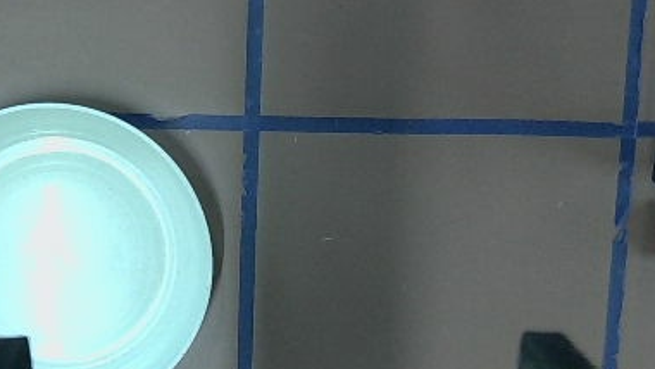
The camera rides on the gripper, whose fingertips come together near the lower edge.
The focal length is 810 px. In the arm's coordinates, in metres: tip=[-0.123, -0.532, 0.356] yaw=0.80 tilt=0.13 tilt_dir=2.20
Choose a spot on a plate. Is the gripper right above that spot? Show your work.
Plate: at (50, 228)
Where the gripper would land: (235, 173)
Offset right in the picture ≈ -0.118 m
Offset up in the picture ≈ -0.034 m
Picture right, in the arm's axes = (cos(yaw), sin(yaw)) = (cos(0.80), sin(0.80)) = (0.697, 0.717)
Picture up, in the arm's axes = (-sin(yaw), cos(yaw)) = (-0.717, 0.697)
Move = offset right · picture right + offset up · picture up = -0.118 · (0.697, 0.717) + (-0.034) · (-0.717, 0.697) = (-0.058, -0.108) m
New position = tip + move = (-0.123, -0.532) + (-0.058, -0.108) = (-0.181, -0.640) m
Distance to move = √((-0.058)² + (-0.108)²) = 0.123 m
Lined up (within 0.02 m)? 0.123 ≥ 0.02, so no
